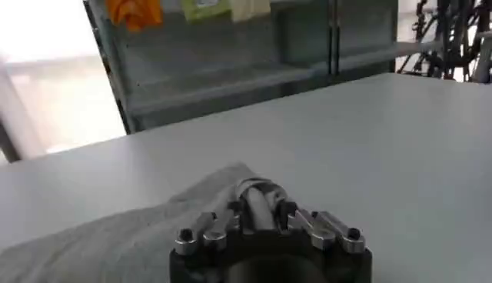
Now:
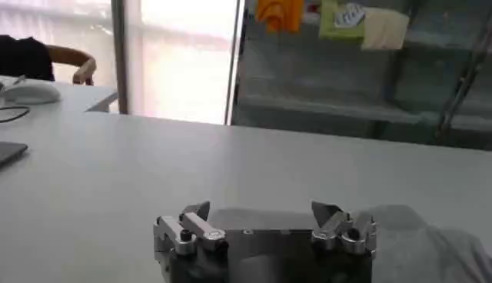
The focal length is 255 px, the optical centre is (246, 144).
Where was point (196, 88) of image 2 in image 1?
[95, 113]
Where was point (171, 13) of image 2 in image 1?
[29, 42]
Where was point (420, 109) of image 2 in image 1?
[311, 62]
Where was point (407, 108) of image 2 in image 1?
[302, 64]
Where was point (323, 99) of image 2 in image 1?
[221, 82]
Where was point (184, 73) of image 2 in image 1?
[74, 103]
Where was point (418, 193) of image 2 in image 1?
[282, 142]
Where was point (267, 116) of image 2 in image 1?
[179, 117]
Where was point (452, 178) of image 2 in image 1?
[319, 115]
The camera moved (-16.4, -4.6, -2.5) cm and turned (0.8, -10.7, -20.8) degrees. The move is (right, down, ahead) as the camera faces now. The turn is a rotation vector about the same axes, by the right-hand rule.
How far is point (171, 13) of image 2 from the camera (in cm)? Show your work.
In image 1: (29, 42)
Lens distortion: small
Corrected for the turn = (29, 42) rotated by (-0.8, 10.7, 20.8) degrees = (142, 3)
Disparity in x = 142 - 171 = -29 px
Pixels from centre = 142 - 246 = -104 px
Depth = (focal length · move right - pixels from centre · move ahead) / disparity = (255 · (-16.4) - (-104) · (-2.5)) / (-29) = (-4182 - 260) / (-29) = -4442 / (-29) = 153.2 cm
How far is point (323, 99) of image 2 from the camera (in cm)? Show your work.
In image 1: (221, 82)
Lens distortion: small
Corrected for the turn = (221, 82) rotated by (-0.8, 10.7, 20.8) degrees = (291, 89)
Disparity in x = 291 - 323 = -32 px
Pixels from centre = 291 - 246 = 45 px
Depth = (focal length · move right - pixels from centre · move ahead) / disparity = (255 · (-16.4) - 45 · (-2.5)) / (-32) = (-4182 - (-112.5)) / (-32) = -4069.5 / (-32) = 127.2 cm
